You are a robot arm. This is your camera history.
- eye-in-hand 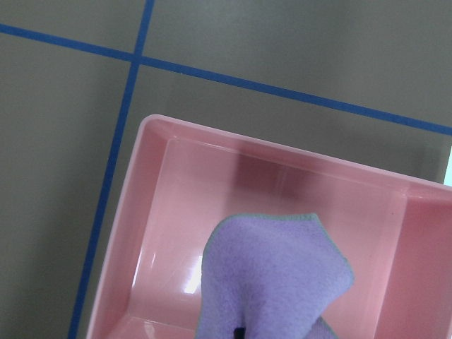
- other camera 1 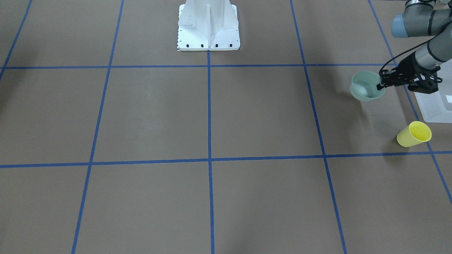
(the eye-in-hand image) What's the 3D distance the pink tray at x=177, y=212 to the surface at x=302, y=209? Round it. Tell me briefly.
15 cm

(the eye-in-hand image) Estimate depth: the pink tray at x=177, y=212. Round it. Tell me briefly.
About 40 cm from the camera.

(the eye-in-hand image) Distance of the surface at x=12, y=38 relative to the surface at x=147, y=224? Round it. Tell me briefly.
28 cm or so.

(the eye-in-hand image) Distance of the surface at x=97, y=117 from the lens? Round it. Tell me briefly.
The depth is 40 cm.

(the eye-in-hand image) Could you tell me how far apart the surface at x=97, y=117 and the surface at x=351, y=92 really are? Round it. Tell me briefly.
That's roughly 32 cm.

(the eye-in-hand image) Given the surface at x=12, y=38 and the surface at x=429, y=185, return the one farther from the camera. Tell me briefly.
That would be the surface at x=12, y=38.

